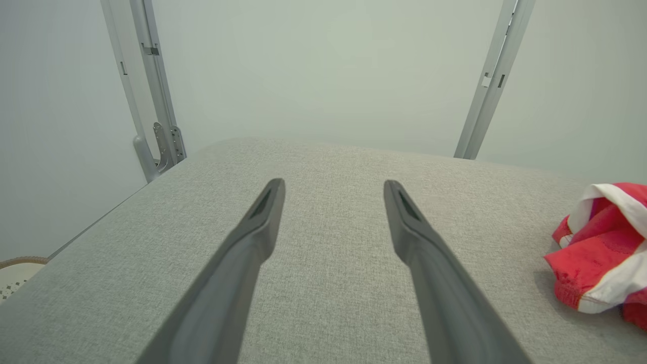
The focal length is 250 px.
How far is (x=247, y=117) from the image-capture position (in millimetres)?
831

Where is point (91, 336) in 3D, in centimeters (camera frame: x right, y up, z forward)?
(-17.9, -12.5, 17.8)

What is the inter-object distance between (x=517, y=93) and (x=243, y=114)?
82.7 cm

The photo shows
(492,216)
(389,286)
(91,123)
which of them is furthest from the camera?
(91,123)

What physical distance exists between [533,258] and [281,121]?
720 millimetres

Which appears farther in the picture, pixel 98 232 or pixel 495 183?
pixel 495 183

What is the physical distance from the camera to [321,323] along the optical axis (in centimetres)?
19.9

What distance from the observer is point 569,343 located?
0.19 metres

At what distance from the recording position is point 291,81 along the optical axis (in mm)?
753

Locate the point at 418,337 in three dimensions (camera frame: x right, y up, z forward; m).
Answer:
(0.076, -0.130, 0.192)

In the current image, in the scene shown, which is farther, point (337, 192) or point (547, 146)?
point (547, 146)

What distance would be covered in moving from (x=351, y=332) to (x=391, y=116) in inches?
26.24

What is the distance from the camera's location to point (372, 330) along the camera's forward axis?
19.5 centimetres

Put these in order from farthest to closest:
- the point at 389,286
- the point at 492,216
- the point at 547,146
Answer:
the point at 547,146, the point at 492,216, the point at 389,286

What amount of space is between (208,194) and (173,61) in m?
0.67

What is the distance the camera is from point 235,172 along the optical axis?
0.39 metres

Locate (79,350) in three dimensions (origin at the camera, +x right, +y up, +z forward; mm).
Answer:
(-181, -131, 169)

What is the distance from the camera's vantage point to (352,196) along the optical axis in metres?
0.34

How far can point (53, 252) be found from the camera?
54.7 centimetres

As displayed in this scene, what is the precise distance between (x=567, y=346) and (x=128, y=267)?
1.288 ft

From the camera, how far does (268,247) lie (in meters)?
0.09

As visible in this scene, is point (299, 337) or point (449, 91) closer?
point (299, 337)

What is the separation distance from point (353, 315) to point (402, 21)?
0.70 metres
